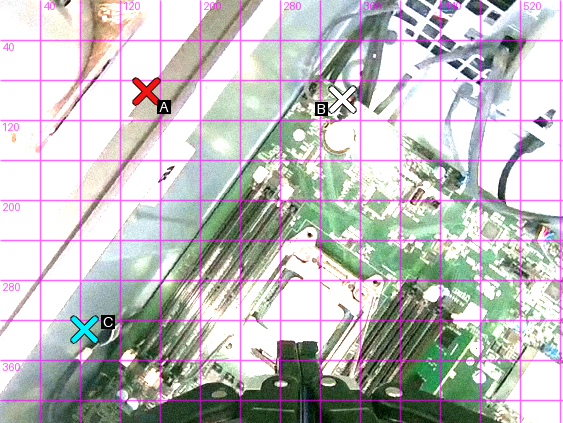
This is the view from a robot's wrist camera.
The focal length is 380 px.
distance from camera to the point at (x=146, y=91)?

roughly 0.113 metres

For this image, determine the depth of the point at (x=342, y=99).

roughly 0.246 metres

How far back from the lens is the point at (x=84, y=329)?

roughly 0.188 metres

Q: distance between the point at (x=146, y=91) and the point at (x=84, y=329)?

roughly 0.136 metres

